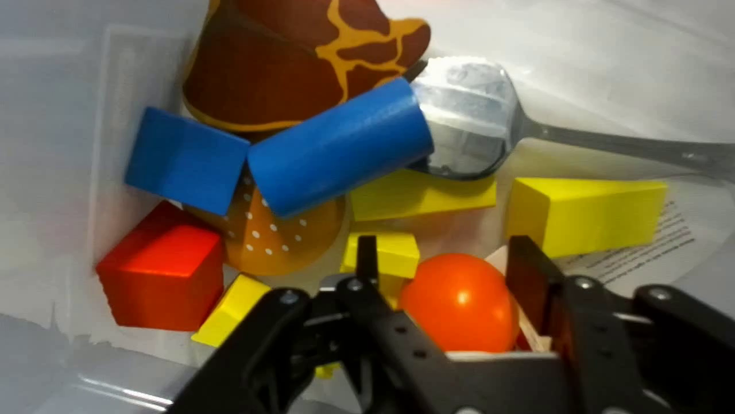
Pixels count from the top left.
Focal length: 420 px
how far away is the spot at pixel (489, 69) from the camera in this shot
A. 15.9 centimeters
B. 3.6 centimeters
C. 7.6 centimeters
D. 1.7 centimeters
A

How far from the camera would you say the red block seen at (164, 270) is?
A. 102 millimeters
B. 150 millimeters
B

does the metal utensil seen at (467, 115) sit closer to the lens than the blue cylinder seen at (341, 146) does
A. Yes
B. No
B

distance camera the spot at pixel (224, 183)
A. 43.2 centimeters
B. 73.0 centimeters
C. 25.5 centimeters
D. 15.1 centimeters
D

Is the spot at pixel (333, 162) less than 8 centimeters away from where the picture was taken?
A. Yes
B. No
B

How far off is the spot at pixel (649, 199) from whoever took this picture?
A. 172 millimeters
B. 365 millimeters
A

